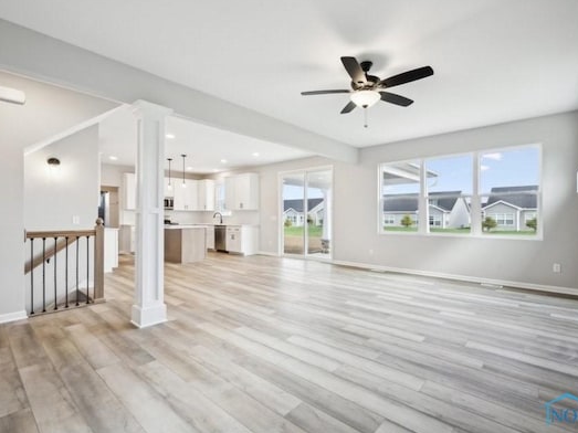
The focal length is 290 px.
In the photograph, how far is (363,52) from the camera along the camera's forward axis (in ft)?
8.65

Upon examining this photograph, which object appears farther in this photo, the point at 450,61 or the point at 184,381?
the point at 450,61

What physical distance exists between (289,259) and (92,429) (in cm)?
629

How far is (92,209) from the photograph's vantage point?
4.96 metres

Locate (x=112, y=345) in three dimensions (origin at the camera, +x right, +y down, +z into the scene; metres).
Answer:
(-1.57, 1.15, 2.78)

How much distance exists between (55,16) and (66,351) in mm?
2703

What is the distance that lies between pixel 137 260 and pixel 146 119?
59.1 inches

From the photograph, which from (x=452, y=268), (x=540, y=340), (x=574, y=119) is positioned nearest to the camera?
(x=540, y=340)

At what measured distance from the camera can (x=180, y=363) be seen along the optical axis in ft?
7.87

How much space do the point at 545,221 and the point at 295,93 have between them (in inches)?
166

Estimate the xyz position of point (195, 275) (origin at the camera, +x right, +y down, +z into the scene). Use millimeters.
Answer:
(-1764, 1121, 5754)

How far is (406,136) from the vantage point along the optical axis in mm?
5459

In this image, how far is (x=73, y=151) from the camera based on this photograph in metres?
4.72

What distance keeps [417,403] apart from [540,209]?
422cm

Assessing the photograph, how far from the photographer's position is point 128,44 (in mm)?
2695

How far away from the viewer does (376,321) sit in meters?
3.15

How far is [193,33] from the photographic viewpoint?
251 centimetres

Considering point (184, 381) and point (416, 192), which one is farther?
point (416, 192)

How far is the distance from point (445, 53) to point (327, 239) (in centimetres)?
526

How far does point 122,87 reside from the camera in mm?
3039

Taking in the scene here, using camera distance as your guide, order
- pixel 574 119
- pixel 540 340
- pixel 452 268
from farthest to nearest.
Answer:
pixel 452 268 > pixel 574 119 > pixel 540 340

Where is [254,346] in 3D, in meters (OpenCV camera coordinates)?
(-0.29, 1.15, 2.66)
